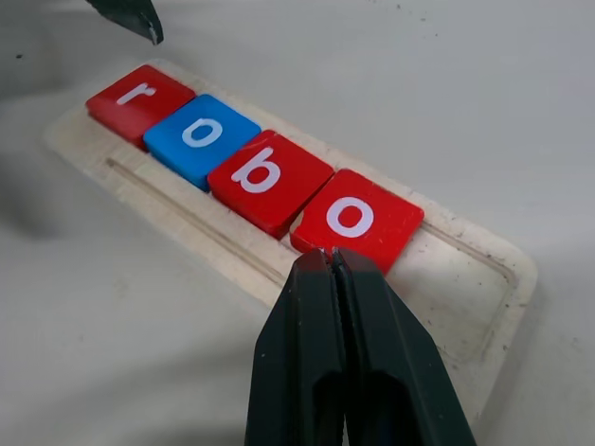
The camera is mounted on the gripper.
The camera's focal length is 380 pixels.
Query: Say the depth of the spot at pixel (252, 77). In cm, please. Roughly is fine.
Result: Roughly 17 cm.
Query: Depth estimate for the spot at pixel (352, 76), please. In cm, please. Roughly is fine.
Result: Roughly 17 cm.
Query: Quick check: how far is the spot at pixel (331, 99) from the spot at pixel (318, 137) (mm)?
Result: Roughly 23 mm.
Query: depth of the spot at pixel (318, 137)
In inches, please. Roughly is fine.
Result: Roughly 6 in.
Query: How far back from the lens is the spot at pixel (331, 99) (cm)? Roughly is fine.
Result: Roughly 16 cm.
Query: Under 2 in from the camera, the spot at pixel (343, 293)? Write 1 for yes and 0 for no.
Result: 0
